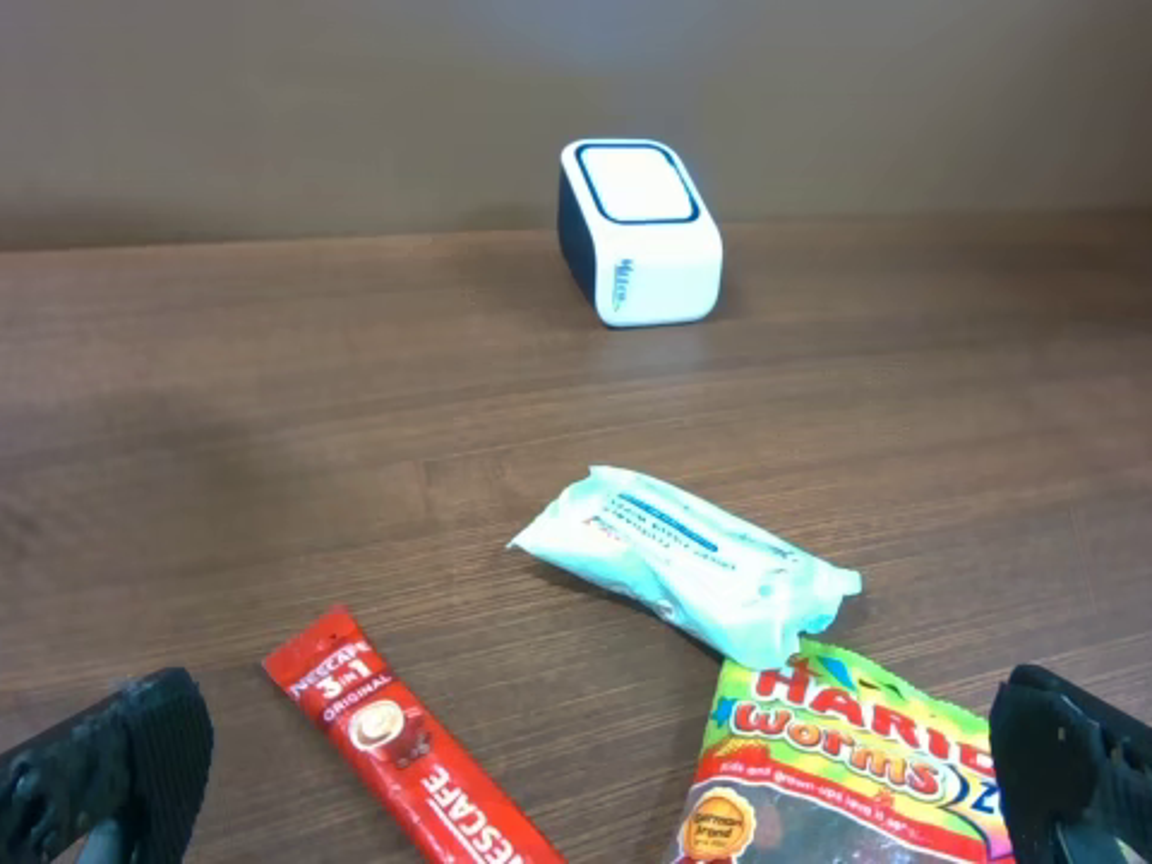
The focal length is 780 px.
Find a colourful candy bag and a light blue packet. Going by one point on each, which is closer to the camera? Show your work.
Colourful candy bag: at (843, 778), depth: about 24.0 cm
Light blue packet: at (637, 536), depth: about 32.2 cm
Comparison: 24.0 < 32.2
Answer: colourful candy bag
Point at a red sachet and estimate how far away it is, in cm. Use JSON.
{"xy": [450, 805], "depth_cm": 23.9}
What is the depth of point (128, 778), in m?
0.08
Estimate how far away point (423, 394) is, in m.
0.43
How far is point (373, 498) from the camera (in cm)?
36.1
